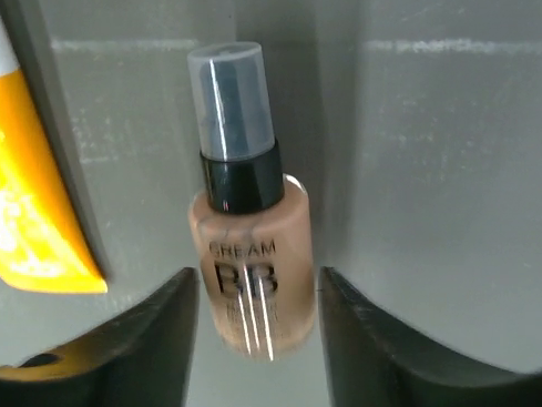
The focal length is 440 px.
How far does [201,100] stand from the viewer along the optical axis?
0.113 meters

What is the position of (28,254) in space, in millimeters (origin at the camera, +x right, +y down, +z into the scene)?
(-91, 19, 161)

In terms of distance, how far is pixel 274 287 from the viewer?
125 millimetres

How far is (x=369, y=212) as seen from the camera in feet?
0.498

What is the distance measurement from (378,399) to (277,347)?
65 millimetres

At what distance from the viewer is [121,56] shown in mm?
131

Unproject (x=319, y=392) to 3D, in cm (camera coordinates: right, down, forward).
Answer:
(2.3, 9.1, 20.6)

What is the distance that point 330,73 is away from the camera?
12.9cm

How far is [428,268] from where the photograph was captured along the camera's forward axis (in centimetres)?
16.2

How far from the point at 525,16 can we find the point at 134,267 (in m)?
0.156

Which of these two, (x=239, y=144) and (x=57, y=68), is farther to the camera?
(x=57, y=68)

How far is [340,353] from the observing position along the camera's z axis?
10.8cm

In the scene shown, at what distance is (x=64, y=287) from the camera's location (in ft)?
0.569

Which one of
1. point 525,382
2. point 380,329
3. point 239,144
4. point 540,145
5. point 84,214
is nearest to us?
point 525,382

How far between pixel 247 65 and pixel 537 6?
0.079m

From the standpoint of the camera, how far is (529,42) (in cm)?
12.0

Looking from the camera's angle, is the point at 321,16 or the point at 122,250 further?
the point at 122,250

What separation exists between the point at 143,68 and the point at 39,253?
3.19 inches

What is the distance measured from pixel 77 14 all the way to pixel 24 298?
4.99 inches

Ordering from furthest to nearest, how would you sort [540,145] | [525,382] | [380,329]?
[540,145] → [380,329] → [525,382]

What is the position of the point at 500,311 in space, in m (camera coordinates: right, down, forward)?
(0.091, 0.043, 0.170)

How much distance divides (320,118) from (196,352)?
12.3 centimetres
